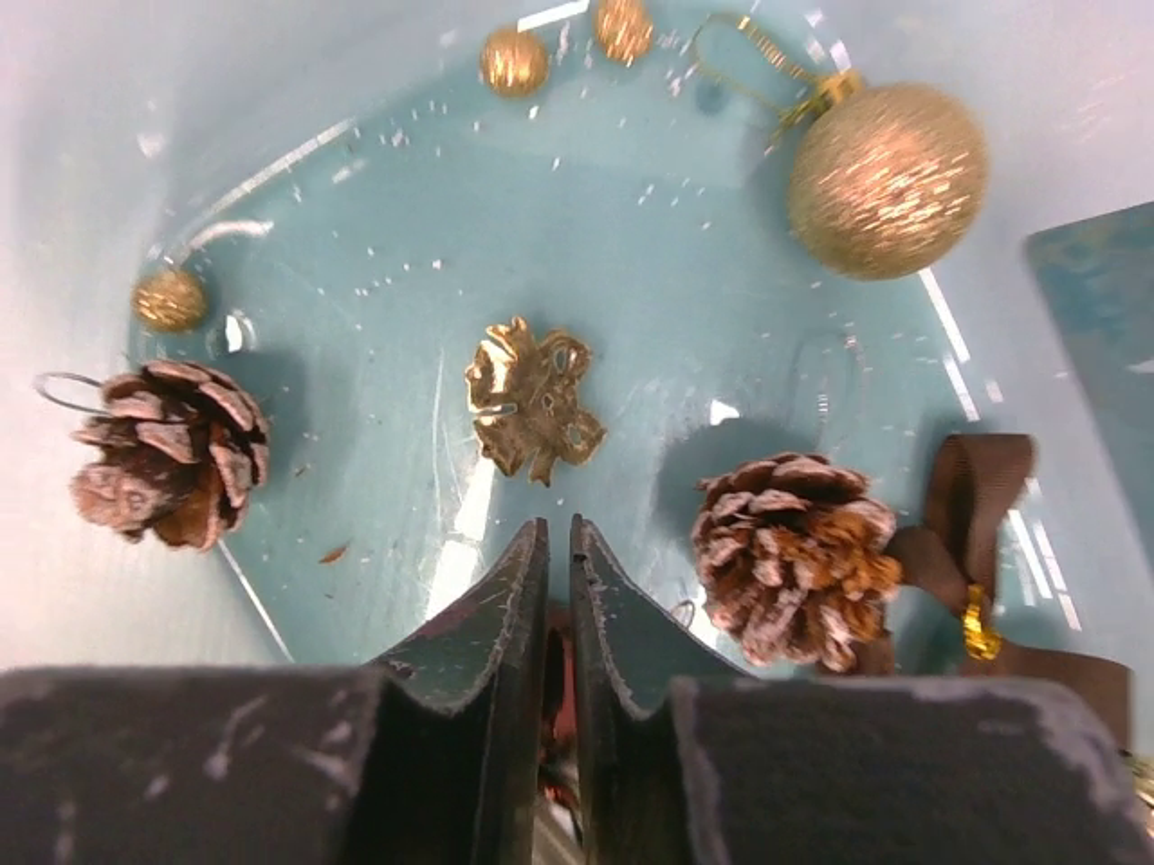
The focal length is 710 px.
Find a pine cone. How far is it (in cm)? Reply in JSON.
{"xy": [183, 437], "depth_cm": 14.0}
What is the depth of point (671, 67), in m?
0.157
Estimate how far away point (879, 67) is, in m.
0.153
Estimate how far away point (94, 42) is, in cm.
15.5
